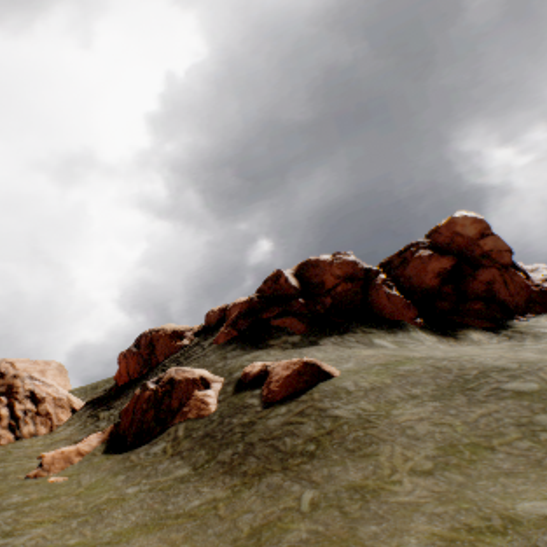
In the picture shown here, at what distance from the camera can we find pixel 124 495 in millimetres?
18463

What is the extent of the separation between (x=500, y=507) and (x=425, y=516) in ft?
5.28

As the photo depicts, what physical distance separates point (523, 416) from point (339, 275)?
53.3 feet

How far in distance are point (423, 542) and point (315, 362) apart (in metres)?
11.0

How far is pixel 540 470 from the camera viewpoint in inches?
594

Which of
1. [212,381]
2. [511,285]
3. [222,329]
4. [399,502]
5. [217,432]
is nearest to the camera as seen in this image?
[399,502]

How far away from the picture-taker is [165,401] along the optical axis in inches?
1031

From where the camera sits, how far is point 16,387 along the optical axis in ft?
117

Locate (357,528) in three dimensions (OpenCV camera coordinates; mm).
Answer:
(1828, 5931, 13009)

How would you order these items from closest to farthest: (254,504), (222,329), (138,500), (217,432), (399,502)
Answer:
(399,502) → (254,504) → (138,500) → (217,432) → (222,329)

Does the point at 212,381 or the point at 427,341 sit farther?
the point at 427,341

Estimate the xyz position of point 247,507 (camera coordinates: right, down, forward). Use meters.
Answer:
(-0.79, 6.65, 15.35)

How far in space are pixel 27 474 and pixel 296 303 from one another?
676 inches

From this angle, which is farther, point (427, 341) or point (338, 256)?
point (338, 256)

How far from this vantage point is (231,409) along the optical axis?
2328 centimetres

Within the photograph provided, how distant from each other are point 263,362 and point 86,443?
10098 mm

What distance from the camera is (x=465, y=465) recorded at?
15.8m

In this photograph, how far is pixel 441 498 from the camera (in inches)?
554

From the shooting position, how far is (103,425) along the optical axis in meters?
31.4

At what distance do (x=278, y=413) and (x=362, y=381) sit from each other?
3450mm

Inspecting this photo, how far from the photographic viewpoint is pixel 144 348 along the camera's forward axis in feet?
130

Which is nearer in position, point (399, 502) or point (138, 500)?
point (399, 502)

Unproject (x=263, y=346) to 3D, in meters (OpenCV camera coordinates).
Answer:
(-0.77, 4.18, 30.60)
